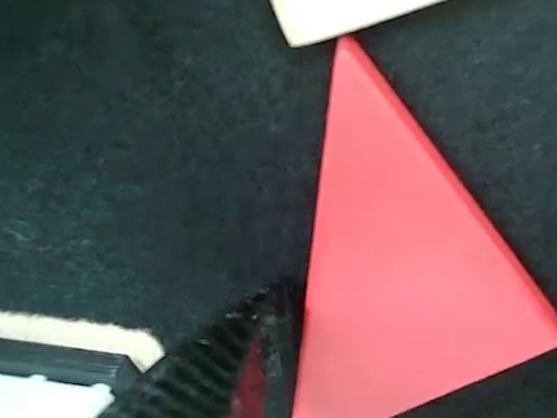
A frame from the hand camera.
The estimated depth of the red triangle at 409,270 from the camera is 11 cm.
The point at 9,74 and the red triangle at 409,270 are 8 cm apart.
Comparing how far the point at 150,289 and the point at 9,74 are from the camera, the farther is the point at 150,289.
